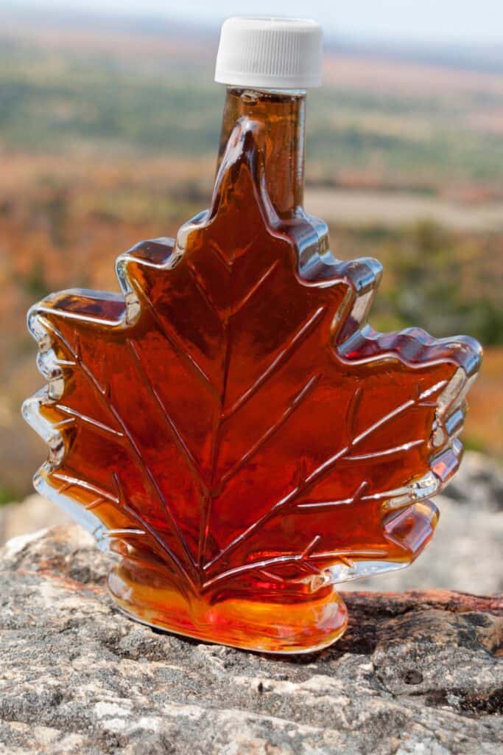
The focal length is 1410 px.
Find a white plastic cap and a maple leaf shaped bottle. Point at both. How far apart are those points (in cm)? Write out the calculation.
White plastic cap: pixel (269, 53), depth ~ 36.5 cm
Maple leaf shaped bottle: pixel (246, 394), depth ~ 39.0 cm
Gap in the image plane ~ 8.9 cm
Depth gap = 39.0 - 36.5 = 2.5 cm
Distance = sqrt(gap in the image plane**2 + depth gap**2) = sqrt(8.9**2 + 2.5**2) = 9.2 cm
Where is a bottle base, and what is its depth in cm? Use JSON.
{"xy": [233, 616], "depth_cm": 40.5}
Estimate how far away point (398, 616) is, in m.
0.420
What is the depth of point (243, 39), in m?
0.367
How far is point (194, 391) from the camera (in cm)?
39.6
